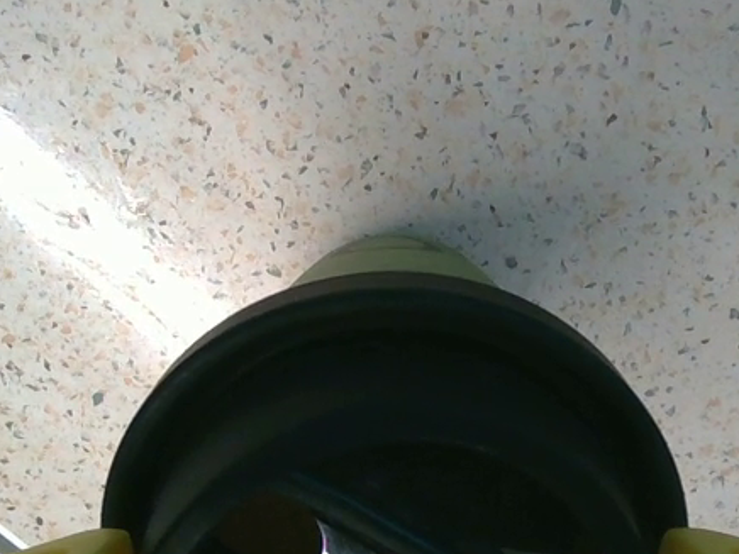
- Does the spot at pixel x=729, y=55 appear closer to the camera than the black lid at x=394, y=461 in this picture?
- No.
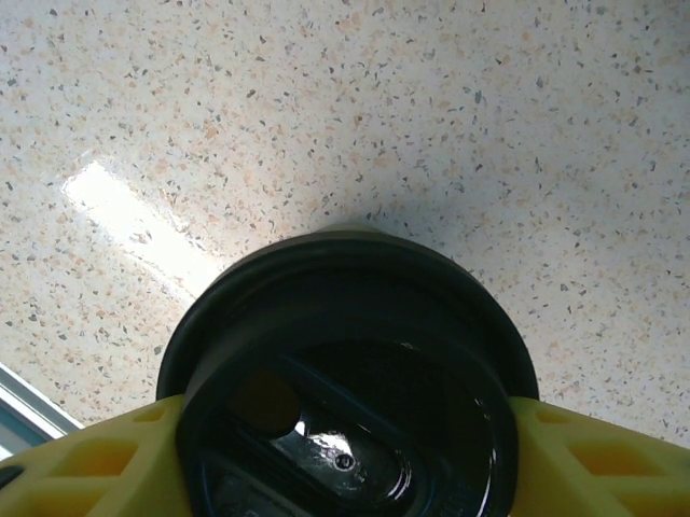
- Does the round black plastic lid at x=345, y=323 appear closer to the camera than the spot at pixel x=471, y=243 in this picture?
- Yes.
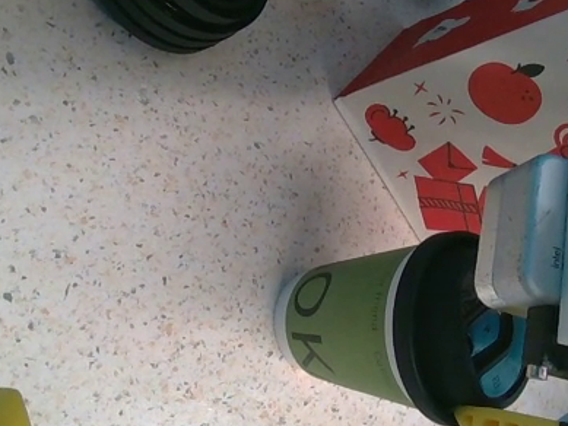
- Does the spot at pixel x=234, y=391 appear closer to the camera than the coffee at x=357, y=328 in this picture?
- No.
